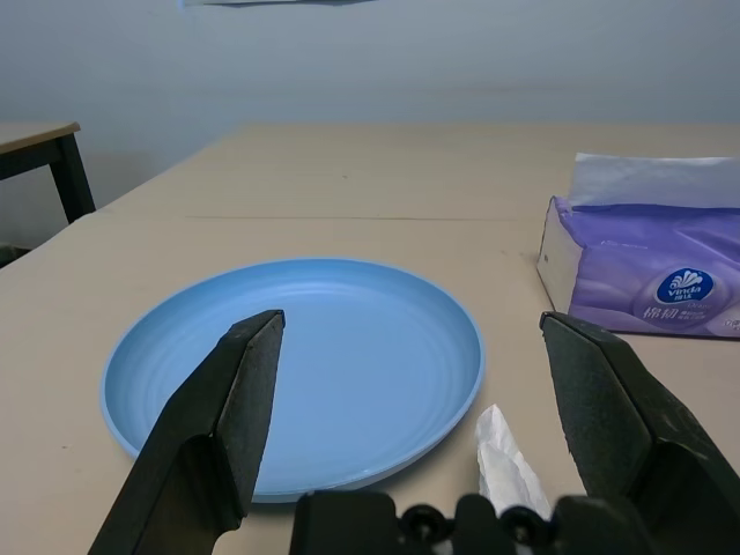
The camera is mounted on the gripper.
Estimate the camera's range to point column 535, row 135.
Maybe 85.2 cm.
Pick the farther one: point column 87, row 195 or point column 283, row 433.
Looks like point column 87, row 195.
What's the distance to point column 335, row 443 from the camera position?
Around 19.8 cm.
